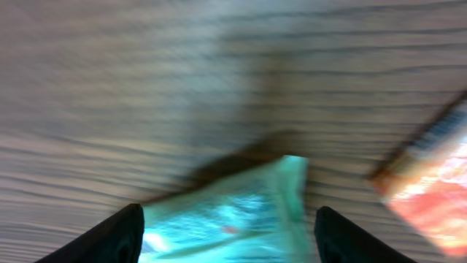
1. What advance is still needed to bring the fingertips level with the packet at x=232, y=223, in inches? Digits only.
1.4
